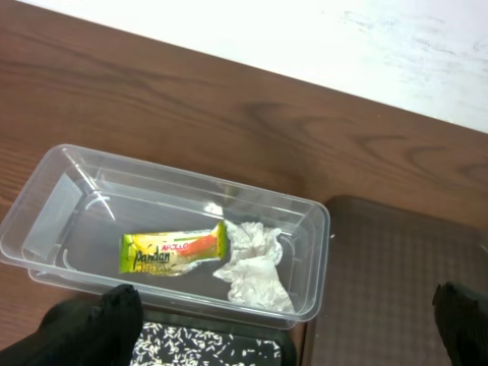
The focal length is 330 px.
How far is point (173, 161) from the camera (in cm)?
49.6
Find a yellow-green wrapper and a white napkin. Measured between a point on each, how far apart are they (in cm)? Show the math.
Yellow-green wrapper: at (173, 252), depth: about 41.7 cm
White napkin: at (254, 266), depth: about 40.1 cm
Difference across the image: about 10.5 cm
Depth difference = 41.7 - 40.1 = 1.6 cm
Total distance = sqrt(difference across the image^2 + depth difference^2) = sqrt(10.5^2 + 1.6^2) = 10.6 cm
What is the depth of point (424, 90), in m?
0.594
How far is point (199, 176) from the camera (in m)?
0.378
